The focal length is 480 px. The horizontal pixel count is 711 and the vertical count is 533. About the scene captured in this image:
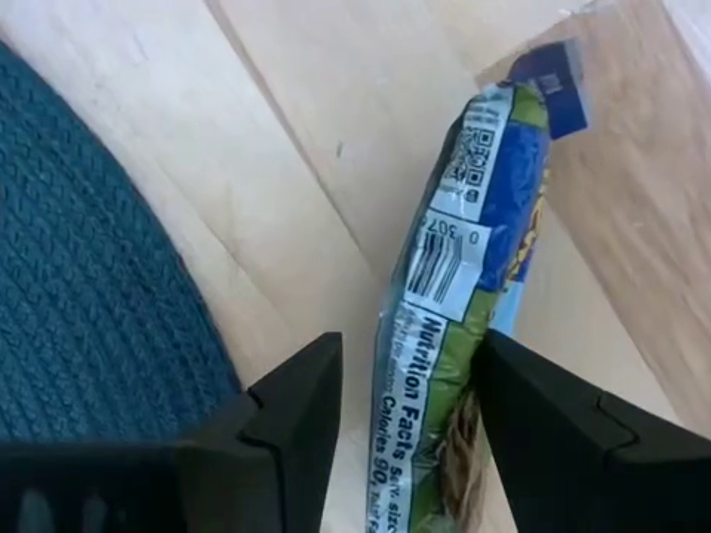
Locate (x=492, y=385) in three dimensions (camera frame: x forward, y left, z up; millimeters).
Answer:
(91, -26, -23)

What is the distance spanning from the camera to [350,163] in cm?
11.3

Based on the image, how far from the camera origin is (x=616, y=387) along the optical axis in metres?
0.113

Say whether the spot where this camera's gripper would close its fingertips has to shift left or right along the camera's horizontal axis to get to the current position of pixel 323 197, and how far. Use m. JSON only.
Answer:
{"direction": "left", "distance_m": 0.020}

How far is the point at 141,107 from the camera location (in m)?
0.115

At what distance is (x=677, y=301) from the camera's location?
4.38 inches

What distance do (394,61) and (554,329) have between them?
7.3 cm

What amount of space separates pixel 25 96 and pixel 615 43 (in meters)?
0.139

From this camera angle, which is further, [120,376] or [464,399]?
[120,376]

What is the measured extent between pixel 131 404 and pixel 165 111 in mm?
71

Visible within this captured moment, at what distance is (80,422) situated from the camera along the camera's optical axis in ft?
0.389

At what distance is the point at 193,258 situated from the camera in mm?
116

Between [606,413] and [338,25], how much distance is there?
97 mm

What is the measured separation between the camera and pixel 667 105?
0.357ft

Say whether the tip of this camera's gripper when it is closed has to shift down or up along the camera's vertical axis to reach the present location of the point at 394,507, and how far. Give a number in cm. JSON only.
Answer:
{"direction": "down", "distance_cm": 2.6}

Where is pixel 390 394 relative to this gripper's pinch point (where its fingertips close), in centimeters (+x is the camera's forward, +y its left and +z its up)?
(-1.8, 0.6, -0.4)

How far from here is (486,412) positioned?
0.311 feet

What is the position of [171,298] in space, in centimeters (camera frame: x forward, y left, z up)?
(11.6, 4.4, -0.8)

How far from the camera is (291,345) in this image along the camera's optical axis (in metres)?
0.116

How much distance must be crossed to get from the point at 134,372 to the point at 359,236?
0.210 ft

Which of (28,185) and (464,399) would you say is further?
(28,185)

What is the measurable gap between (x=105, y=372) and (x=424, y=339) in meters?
0.080

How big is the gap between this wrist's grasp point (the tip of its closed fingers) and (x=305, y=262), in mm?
33

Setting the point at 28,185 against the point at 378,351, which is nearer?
the point at 378,351

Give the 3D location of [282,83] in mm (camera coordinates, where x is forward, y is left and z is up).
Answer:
(113, 17, 43)
